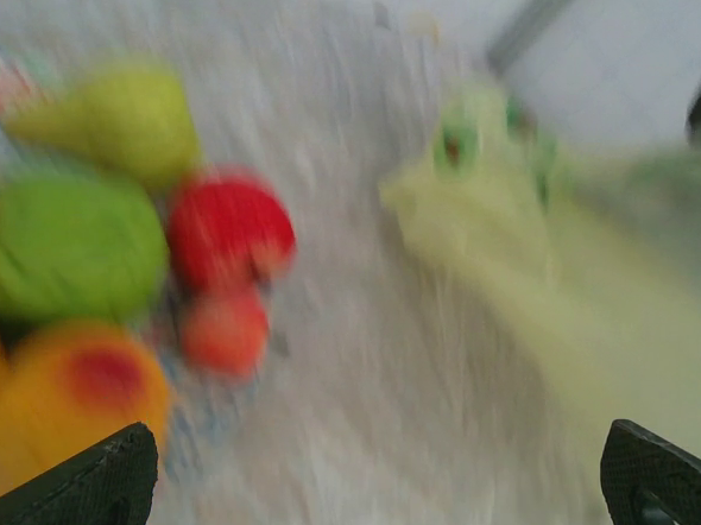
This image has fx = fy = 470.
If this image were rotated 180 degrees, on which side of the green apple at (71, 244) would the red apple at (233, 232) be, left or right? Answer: left
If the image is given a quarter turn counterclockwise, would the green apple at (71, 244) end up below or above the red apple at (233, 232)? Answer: below
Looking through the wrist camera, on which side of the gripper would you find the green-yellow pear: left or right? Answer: left
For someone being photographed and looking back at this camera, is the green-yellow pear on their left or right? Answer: right
